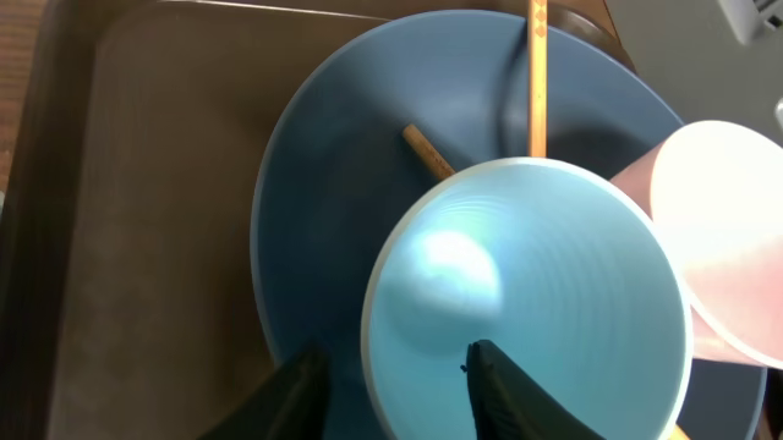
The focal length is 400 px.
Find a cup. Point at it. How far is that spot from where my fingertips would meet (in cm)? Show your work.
Where the fingertips would meet: pixel (390, 360), depth ≈ 9.5 cm
Cup: pixel (732, 234), depth ≈ 13.5 cm
Forward = object depth - fingertip depth = 13.5 - 9.5 = 4.0 cm
Right of the fingertips ≈ 11.7 cm
Down from the fingertips ≈ -2.9 cm
Distance = sqrt(forward^2 + right^2 + down^2) = sqrt(4.0^2 + 11.7^2 + (-2.9)^2) = 12.7 cm
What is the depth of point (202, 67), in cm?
18.7
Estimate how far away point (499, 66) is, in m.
0.190
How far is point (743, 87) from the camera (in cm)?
20.5
